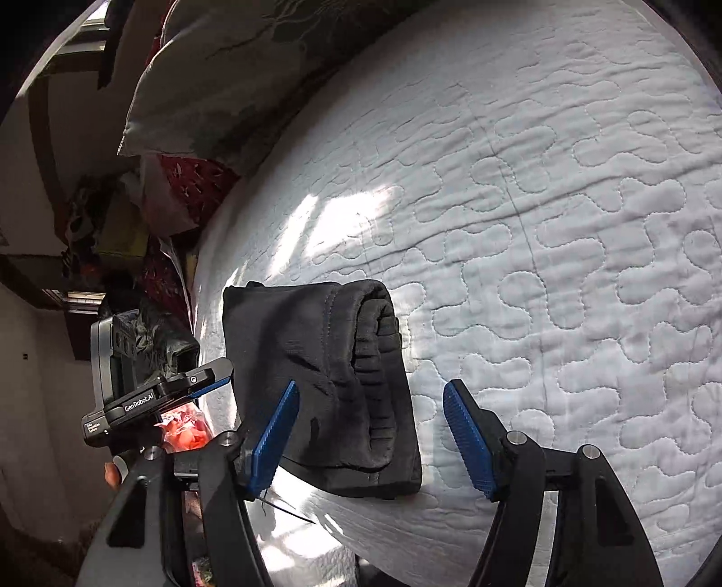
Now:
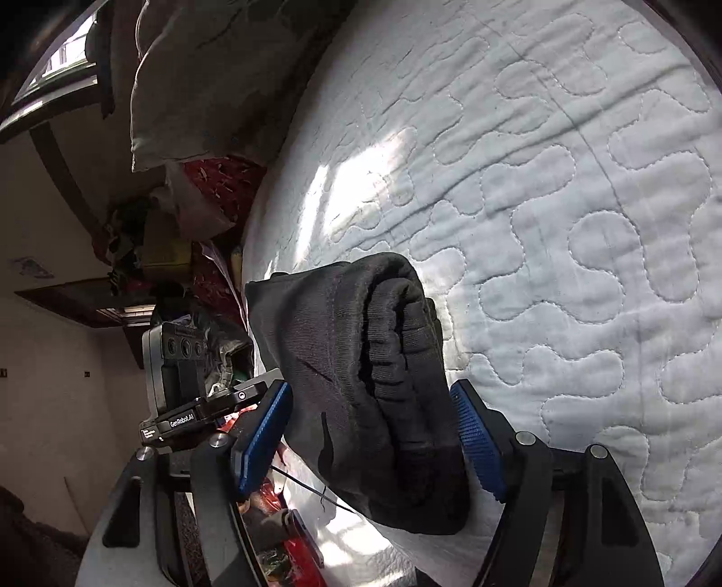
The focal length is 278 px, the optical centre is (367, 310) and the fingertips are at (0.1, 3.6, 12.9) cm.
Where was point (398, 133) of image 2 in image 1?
[387, 188]
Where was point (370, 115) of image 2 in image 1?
[365, 165]
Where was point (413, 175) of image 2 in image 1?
[394, 224]
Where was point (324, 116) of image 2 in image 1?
[317, 150]
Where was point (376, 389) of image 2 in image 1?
[357, 377]
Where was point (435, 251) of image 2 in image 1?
[403, 284]
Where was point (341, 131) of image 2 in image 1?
[335, 170]
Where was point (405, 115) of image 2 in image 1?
[396, 175]
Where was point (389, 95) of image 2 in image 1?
[385, 154]
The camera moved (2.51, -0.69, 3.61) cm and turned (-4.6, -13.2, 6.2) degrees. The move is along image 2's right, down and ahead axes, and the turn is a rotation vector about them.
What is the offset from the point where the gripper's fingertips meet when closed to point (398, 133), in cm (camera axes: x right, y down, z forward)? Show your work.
In image 1: (387, 188)
Lens distortion: too large to triangulate
Depth by eye ≈ 11.8 cm
Right of the camera ≈ 1.5 cm
Down from the camera ≈ -8.8 cm
Offset = (right, down, depth) − fingertips = (1.5, -8.8, 11.8) − (0.1, 3.6, 12.9) = (1.4, -12.4, -1.1) cm
Between the fingers? no
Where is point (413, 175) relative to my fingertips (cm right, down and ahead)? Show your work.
In image 1: (394, 224)
Lens distortion: too large to triangulate
Depth by eye ≈ 11.4 cm
Right of the camera ≈ 2.1 cm
Down from the camera ≈ -6.1 cm
Offset = (right, down, depth) − fingertips = (2.1, -6.1, 11.4) − (0.1, 3.6, 12.9) = (2.0, -9.7, -1.5) cm
Between the fingers? no
